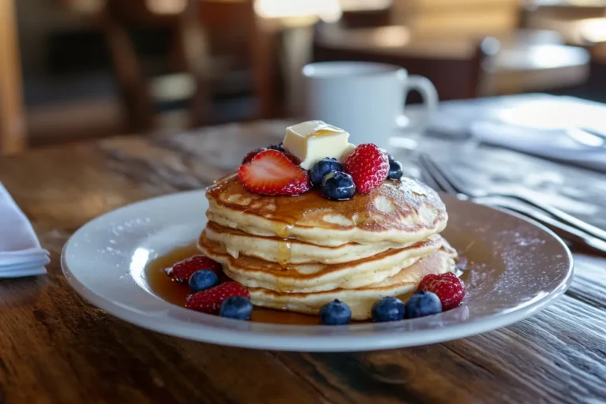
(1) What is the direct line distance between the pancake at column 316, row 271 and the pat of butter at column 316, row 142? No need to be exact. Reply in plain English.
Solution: Best guess: 7 cm.
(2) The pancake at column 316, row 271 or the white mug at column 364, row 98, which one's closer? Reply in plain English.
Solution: The pancake sits closer.
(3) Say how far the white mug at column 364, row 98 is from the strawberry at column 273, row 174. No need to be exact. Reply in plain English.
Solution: My estimate is 29 cm.
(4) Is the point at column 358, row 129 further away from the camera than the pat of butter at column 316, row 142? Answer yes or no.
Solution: yes
